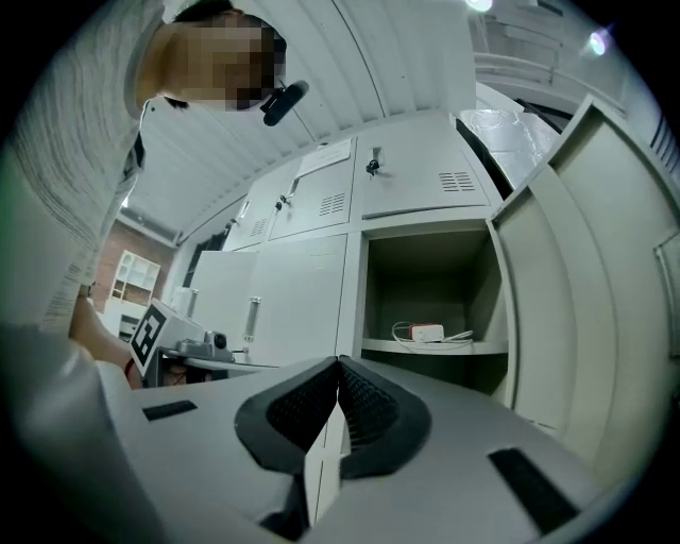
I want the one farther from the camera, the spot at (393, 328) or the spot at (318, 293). the spot at (393, 328)
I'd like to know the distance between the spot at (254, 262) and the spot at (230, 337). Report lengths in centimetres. 21.7 cm
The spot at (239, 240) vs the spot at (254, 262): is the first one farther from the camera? yes
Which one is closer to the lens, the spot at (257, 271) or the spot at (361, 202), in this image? the spot at (361, 202)
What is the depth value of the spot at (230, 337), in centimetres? 36.2 cm
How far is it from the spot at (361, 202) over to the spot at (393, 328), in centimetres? 48.4 cm
